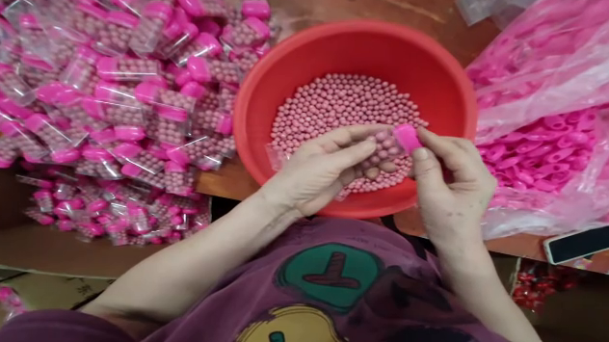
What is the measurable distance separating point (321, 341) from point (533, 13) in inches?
24.26

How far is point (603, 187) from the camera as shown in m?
0.485

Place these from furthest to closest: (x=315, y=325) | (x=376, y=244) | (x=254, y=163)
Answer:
(x=254, y=163)
(x=376, y=244)
(x=315, y=325)

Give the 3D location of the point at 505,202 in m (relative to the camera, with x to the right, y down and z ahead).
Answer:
(0.375, 0.079, 0.551)

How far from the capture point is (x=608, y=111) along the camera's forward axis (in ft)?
1.558

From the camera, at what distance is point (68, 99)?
0.444 metres

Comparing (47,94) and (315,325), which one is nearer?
(315,325)

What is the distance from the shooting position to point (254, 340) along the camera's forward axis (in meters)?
0.133

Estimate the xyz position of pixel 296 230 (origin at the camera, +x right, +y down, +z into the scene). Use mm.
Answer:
(-11, 95, 356)

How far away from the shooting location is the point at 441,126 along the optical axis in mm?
485

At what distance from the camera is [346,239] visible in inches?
10.69

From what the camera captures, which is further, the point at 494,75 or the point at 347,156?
the point at 494,75

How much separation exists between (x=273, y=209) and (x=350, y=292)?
12.5cm

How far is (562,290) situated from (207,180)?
127.0cm

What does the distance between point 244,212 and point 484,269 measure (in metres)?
0.233

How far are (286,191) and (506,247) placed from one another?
578mm

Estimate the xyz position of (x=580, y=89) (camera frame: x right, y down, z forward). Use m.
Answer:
(0.347, -0.132, 0.406)

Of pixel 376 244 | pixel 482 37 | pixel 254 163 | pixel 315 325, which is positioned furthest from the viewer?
pixel 482 37

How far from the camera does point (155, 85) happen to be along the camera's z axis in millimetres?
437

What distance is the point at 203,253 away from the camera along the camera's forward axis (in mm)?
269

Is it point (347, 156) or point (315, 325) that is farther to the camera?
point (347, 156)

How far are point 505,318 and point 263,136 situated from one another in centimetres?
44.1

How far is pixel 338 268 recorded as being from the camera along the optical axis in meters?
0.209
